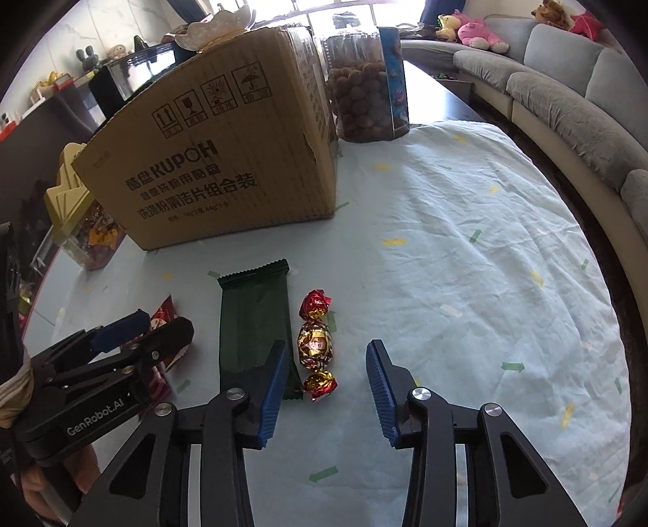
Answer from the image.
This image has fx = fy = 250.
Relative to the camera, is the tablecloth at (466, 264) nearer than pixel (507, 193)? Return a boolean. true
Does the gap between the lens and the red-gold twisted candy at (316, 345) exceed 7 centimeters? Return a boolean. true
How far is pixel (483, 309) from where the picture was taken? about 12.7 centimeters
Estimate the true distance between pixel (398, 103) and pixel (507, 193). about 15.0 centimeters
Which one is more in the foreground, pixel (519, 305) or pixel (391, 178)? pixel (519, 305)
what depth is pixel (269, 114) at about 11.6 centimeters
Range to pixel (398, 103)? about 21.7 centimeters
